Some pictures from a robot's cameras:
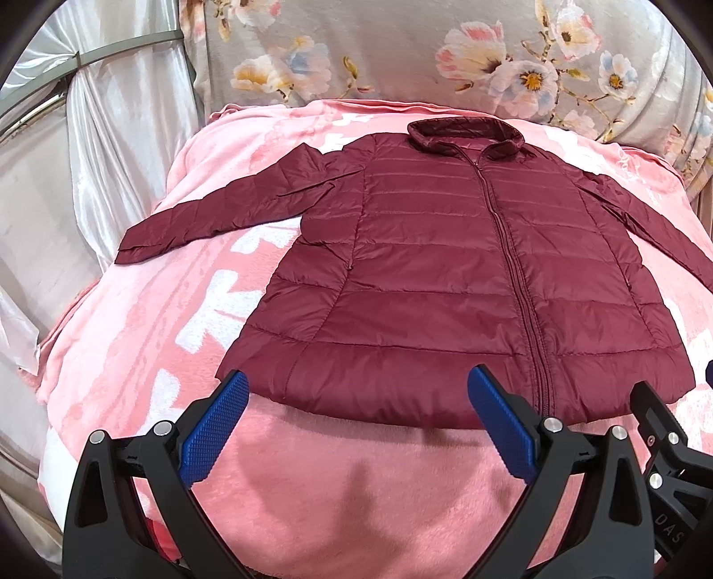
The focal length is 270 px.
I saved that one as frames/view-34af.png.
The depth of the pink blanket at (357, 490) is 16 cm.
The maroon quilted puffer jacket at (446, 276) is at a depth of 24 cm.
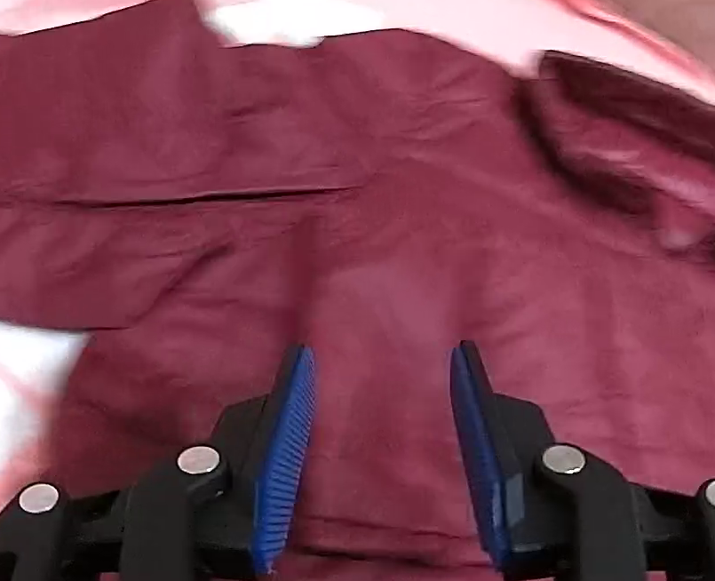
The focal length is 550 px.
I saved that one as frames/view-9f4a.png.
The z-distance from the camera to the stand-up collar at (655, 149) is 33 cm.
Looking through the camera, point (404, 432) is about 18 cm away.
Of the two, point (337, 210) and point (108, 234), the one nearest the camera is point (108, 234).
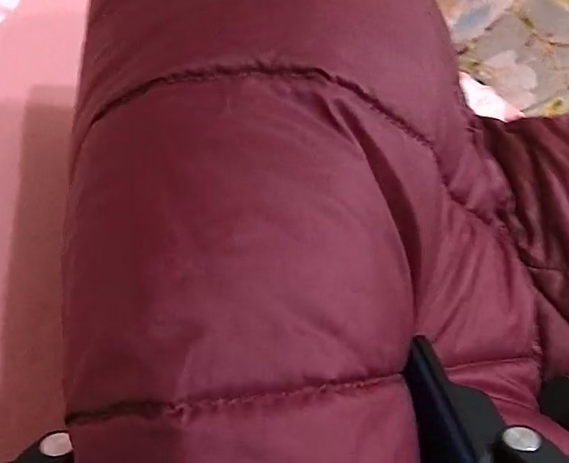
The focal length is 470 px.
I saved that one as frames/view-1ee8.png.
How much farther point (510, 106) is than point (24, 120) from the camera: 44 cm.
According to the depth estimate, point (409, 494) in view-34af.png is 15 cm from the camera.
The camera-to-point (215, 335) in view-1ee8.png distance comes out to 7 cm.
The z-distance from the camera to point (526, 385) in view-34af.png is 16 cm.
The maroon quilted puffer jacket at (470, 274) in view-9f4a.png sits 23 cm from the camera.
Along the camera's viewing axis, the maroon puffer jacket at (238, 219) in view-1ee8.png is 8 cm out.
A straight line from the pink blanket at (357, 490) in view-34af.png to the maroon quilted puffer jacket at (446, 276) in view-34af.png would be 19 cm long.
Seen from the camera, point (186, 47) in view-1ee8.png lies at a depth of 9 cm.
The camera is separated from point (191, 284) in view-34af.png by 31 cm.
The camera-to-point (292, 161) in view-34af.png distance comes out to 43 cm.
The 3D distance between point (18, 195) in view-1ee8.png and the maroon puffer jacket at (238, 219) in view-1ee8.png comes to 13 cm.
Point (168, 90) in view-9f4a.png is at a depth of 22 cm.
